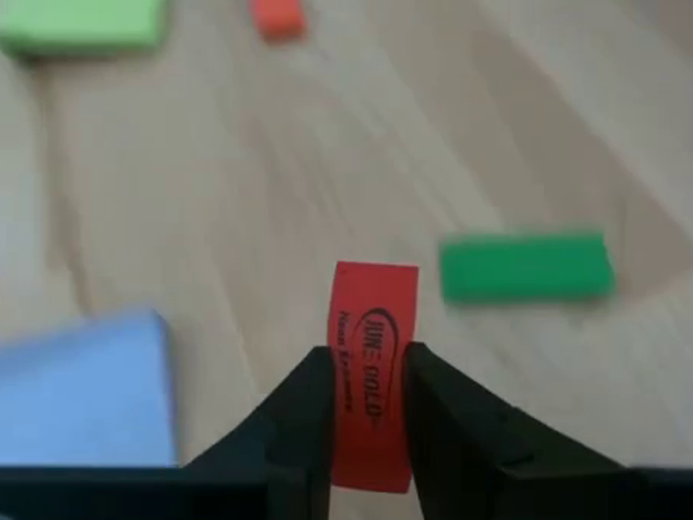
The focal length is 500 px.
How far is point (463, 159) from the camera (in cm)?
17.8
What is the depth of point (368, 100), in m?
0.196
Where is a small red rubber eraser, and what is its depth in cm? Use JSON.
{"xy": [371, 374], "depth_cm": 10.6}
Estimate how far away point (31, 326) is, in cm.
17.1
